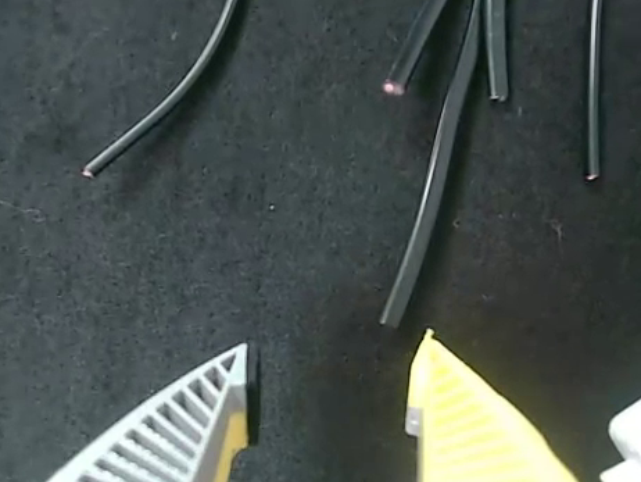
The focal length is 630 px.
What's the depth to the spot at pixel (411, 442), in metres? 0.150 metres.
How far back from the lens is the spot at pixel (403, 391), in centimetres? 15.2 centimetres.
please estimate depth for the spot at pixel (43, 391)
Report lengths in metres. 0.155 metres.
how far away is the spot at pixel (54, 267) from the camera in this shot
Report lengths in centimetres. 15.9 centimetres.
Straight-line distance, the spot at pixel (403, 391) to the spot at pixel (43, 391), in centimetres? 9.0 centimetres.
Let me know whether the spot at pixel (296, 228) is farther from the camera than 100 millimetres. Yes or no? Yes.
